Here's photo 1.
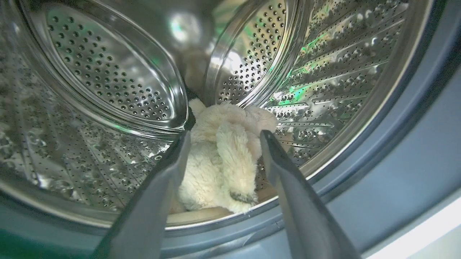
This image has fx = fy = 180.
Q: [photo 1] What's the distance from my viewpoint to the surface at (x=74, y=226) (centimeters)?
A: 11.6
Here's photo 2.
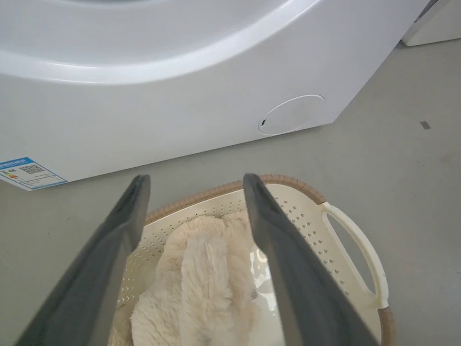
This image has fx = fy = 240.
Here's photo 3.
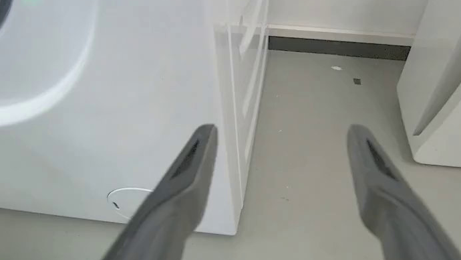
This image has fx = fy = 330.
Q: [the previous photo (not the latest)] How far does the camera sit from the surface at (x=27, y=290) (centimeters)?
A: 36.7
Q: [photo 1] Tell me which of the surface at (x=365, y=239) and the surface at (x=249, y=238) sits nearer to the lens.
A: surface at (x=365, y=239)
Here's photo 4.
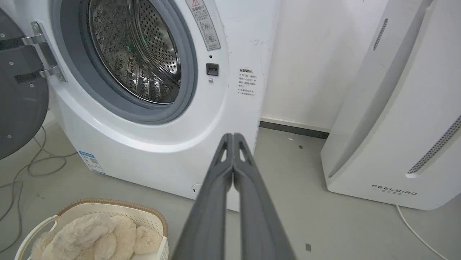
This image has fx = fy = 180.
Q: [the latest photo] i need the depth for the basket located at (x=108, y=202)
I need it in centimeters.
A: 46.2
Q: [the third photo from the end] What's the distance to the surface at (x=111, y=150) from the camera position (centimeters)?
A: 35.8
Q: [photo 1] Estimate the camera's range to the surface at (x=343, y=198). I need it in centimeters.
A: 18.8
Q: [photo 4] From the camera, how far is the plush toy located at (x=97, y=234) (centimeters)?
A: 37.3
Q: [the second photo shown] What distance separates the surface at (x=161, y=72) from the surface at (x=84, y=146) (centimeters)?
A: 17.5
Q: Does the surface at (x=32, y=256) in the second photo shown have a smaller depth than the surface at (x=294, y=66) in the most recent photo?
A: Yes
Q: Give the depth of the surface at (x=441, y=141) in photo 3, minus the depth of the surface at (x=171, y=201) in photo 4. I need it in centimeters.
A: -11.9
